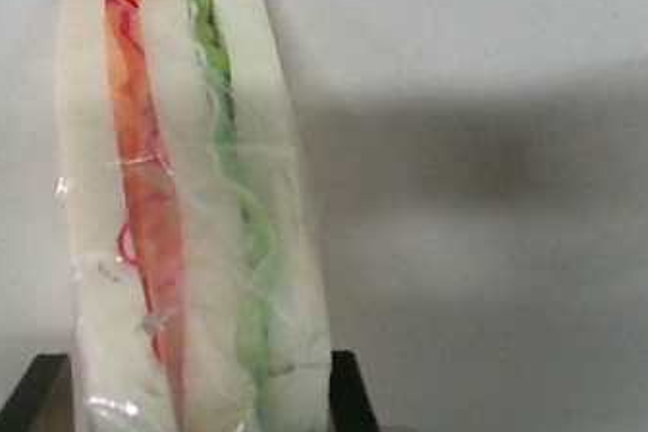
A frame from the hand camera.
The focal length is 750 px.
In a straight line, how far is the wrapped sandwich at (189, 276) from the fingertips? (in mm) Approx. 35mm.
